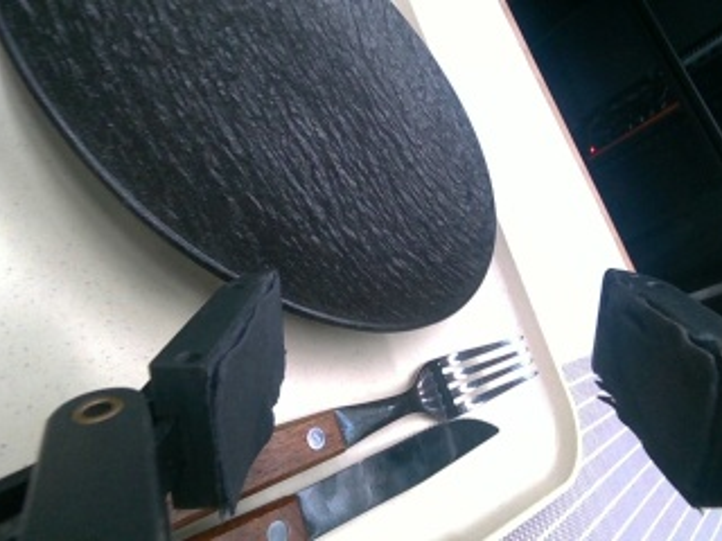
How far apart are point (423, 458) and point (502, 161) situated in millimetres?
236

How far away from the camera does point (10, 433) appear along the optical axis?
0.345 ft

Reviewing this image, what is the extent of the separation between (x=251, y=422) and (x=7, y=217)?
3.47 inches

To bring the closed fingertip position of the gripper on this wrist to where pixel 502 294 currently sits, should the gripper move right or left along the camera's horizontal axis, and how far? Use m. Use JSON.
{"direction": "right", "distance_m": 0.057}

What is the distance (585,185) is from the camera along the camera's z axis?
0.446 meters

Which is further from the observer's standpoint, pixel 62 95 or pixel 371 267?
pixel 371 267

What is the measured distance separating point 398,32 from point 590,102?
1.251 m

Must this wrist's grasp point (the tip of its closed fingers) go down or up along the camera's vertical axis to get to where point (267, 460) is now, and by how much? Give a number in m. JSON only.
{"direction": "down", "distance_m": 0.041}

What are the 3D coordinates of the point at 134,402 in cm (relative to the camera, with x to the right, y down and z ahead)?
(-2.9, 1.7, 6.4)

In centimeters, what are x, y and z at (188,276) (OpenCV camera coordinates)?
(-5.0, 0.2, 14.6)

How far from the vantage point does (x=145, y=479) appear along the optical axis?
0.052 metres

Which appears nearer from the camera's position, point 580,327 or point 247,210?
point 247,210

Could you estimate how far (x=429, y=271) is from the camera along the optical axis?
188mm

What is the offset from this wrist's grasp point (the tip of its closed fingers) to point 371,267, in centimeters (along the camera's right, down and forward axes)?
(-1.3, -0.8, 6.0)

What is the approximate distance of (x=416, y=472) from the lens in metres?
0.163

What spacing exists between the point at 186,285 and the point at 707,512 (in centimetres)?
37.5

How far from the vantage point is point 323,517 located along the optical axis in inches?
5.26

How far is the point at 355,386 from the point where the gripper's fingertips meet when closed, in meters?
0.066

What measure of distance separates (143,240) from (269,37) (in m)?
0.105

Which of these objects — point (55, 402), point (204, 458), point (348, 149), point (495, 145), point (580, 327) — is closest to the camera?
point (204, 458)

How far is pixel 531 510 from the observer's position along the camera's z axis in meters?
0.183

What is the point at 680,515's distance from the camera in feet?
0.956

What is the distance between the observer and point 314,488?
0.135 metres

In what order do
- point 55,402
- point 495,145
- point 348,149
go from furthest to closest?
1. point 495,145
2. point 348,149
3. point 55,402

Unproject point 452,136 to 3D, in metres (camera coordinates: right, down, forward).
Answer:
(0.047, -0.069, 0.249)

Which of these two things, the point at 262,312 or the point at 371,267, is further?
the point at 371,267

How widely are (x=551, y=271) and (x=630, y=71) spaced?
1.191 meters
